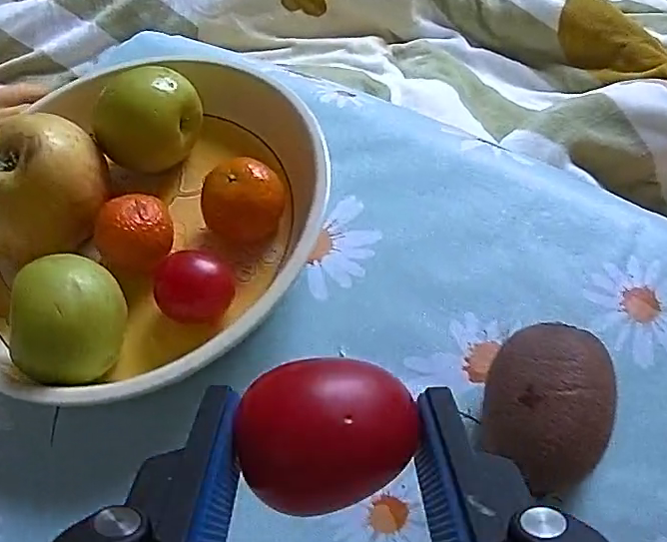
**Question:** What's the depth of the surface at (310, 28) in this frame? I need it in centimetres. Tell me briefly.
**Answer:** 67.5cm.

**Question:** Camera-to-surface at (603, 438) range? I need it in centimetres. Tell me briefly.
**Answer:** About 19.3cm.

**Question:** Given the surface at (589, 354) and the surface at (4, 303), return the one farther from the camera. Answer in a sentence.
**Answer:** The surface at (4, 303) is further.

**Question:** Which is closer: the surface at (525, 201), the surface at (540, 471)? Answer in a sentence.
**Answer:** It looks like the surface at (540, 471) is nearer.

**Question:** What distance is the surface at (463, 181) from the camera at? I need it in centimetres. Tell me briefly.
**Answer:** 29.5cm or so.

